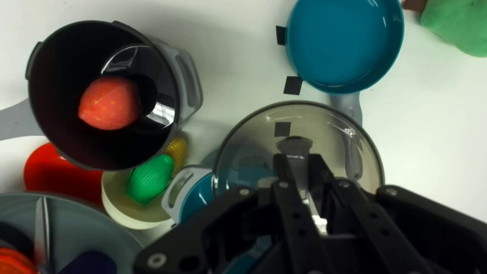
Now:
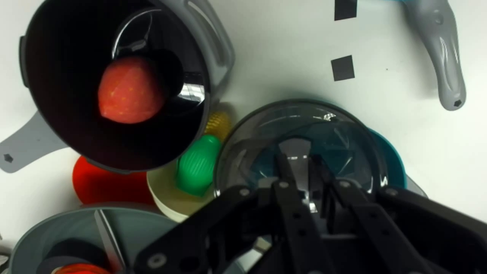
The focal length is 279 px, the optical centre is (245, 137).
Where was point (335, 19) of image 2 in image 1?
[284, 92]
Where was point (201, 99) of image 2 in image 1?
[168, 123]
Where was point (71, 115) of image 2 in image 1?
[54, 110]
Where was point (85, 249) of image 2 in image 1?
[13, 234]
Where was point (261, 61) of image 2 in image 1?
[223, 107]
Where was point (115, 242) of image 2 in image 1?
[47, 232]
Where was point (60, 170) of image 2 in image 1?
[14, 153]
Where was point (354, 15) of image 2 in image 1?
[298, 93]
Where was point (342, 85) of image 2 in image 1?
hidden
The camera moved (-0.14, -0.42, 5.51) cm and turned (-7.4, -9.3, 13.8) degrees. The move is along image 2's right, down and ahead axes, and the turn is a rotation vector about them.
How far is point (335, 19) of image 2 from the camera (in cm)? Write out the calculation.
In image 1: (284, 92)
Lens distortion: small
With the camera's turn undone = (284, 92) rotated by (7.4, 9.3, -13.8) degrees = (316, 38)
Disparity in x = 316 - 335 = -19 px
Pixels from centre = 316 - 245 = 71 px
Depth = (focal length * move right - pixels from centre * move ahead) / disparity = (279 * (-0.14) - 71 * 5.51) / (-19) = (-39.06 - 391.21) / (-19) = -430.27 / (-19) = 22.6 cm
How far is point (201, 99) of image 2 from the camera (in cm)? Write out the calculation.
In image 1: (168, 123)
Lens distortion: small
With the camera's turn undone = (168, 123) rotated by (7.4, 9.3, -13.8) degrees = (209, 101)
Disparity in x = 209 - 201 = 8 px, too small to triangulate
Estimated depth ≈ 24.7 cm
